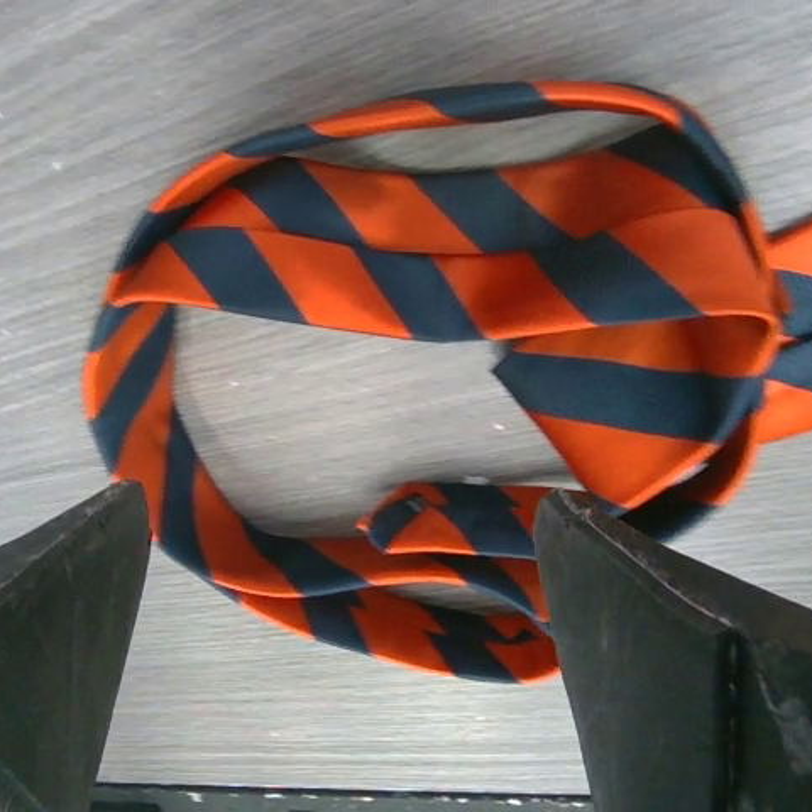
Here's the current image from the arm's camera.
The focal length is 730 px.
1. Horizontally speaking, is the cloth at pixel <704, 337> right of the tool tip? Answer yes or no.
Yes
